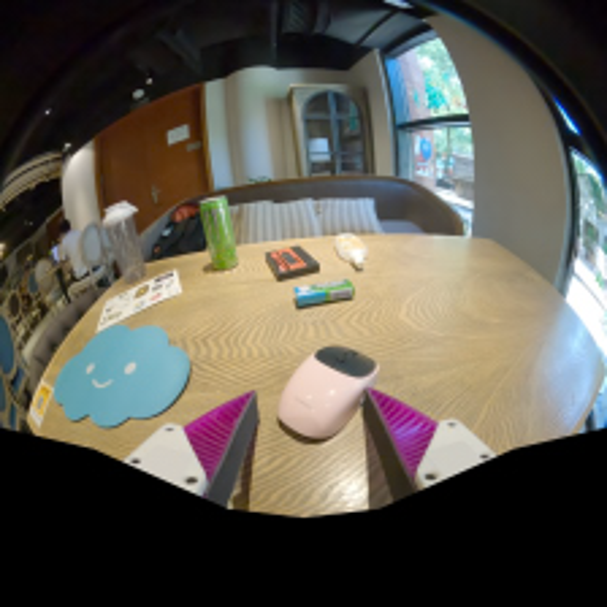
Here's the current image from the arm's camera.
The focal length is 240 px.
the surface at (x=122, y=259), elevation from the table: 0.072 m
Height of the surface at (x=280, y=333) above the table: 0.000 m
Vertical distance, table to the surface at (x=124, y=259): 0.069 m
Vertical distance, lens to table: 0.187 m
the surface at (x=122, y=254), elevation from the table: 0.083 m
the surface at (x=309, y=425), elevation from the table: 0.022 m
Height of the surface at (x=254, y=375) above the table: 0.000 m
